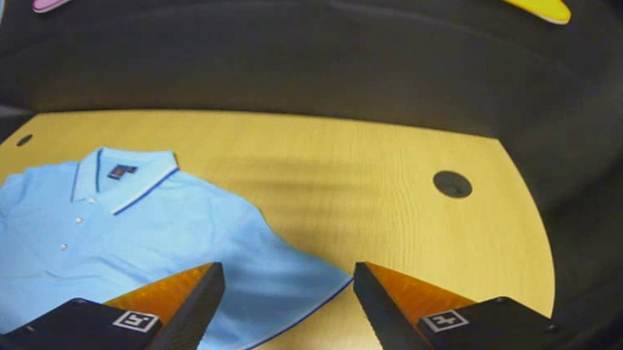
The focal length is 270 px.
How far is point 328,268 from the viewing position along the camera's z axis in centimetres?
25.0

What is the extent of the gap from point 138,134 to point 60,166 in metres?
0.170

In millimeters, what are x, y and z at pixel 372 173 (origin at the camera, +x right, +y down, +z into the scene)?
(88, -2, 373)

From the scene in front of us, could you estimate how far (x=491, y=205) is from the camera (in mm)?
344

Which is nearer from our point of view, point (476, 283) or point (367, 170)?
point (476, 283)

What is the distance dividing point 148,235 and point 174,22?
32.7 cm

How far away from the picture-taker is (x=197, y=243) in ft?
0.828

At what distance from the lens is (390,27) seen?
28.5 cm

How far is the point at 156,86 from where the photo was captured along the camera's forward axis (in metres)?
0.389

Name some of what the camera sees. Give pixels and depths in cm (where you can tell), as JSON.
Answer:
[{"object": "wooden table", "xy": [337, 191]}, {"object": "light blue polo shirt", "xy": [121, 232], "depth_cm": 24.9}]

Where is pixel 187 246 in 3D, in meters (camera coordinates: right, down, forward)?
(-0.128, 0.087, 0.247)

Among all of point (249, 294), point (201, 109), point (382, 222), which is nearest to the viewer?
point (249, 294)

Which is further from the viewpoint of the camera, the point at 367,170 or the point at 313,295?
the point at 367,170

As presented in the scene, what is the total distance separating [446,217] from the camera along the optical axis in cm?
32.4

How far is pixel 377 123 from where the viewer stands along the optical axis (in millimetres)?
464

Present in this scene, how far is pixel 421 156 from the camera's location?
0.411 m

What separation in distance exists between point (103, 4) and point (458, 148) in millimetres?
659

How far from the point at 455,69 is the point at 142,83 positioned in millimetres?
527
